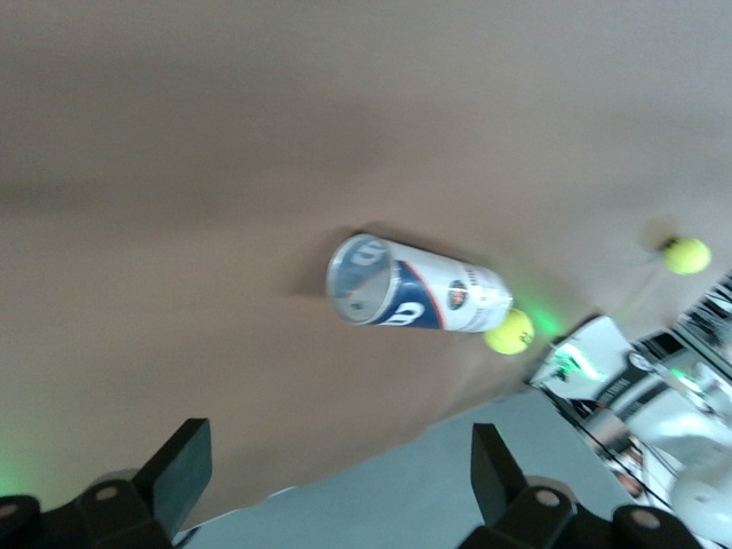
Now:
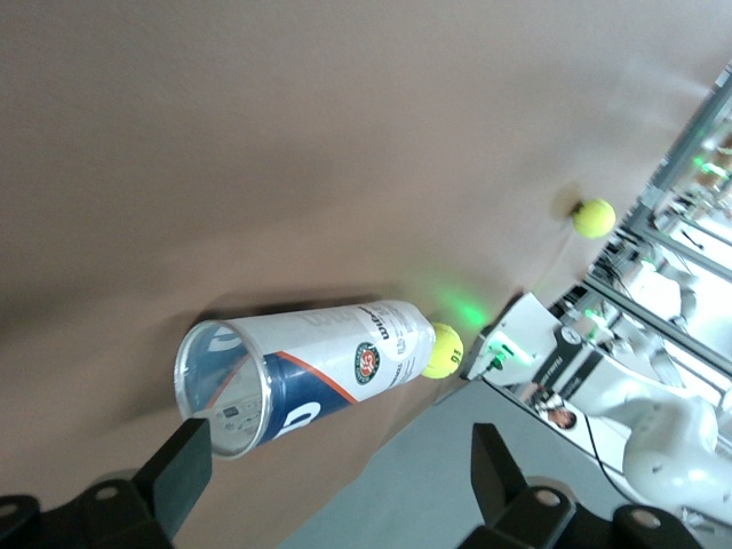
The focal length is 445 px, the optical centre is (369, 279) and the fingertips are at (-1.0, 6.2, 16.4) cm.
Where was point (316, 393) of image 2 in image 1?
[421, 298]
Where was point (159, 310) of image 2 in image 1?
[332, 218]
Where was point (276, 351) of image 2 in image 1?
[403, 260]
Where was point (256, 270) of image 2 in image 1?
[398, 210]
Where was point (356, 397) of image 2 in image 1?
[443, 319]
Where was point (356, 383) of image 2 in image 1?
[446, 306]
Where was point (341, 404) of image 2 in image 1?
[433, 319]
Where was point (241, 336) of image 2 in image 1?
[384, 247]
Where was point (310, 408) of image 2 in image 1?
[415, 307]
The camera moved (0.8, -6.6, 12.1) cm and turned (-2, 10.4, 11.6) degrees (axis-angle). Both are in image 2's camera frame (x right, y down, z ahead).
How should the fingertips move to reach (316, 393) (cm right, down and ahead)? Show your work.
Match in image 1: (421, 298)
Lens distortion: small
With the camera's turn undone = (421, 298) rotated by (2, -10.4, -11.6) degrees = (342, 280)
Disparity in y = 280 - 393 = -113 px
Pixels from centre = 280 - 279 = 1 px
Depth = (focal length * move down - pixels from centre * move ahead) / disparity = (445 * (-6.6) - 1 * 12.1) / (-113) = (-2937 - 12.1) / (-113) = -2949.1 / (-113) = 26.1 cm
Right of the camera = (x - centre x) * depth / focal length = (316 - 369) * 26.1 / 445 = -3.1 cm
Down from the camera = (y - centre y) * depth / focal length = (393 - 279) * 26.1 / 445 = 6.7 cm
From the fingertips = (right, down, depth) - fingertips = (-3.1, 6.7, 26.1) - (-1.0, 6.2, 16.4) = (-2.1, 0.5, 9.7) cm
If I closed now, would that point be between the fingertips? no
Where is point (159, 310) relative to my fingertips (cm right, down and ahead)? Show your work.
Match in image 1: (332, 218)
Lens distortion: small
With the camera's turn undone = (332, 218) rotated by (2, -10.4, -11.6) degrees = (235, 217)
Disparity in y = 217 - 310 = -93 px
Pixels from centre = 217 - 279 = -62 px
Depth = (focal length * move down - pixels from centre * move ahead) / disparity = (445 * (-6.6) - (-62) * 12.1) / (-93) = (-2937 - (-750.2)) / (-93) = -2186.8 / (-93) = 23.5 cm
Right of the camera = (x - centre x) * depth / focal length = (159 - 369) * 23.5 / 445 = -11.1 cm
Down from the camera = (y - centre y) * depth / focal length = (310 - 279) * 23.5 / 445 = 1.6 cm
From the fingertips = (right, down, depth) - fingertips = (-11.1, 1.6, 23.5) - (-1.0, 6.2, 16.4) = (-10.1, -4.6, 7.1) cm
If I closed now, would that point be between the fingertips? no
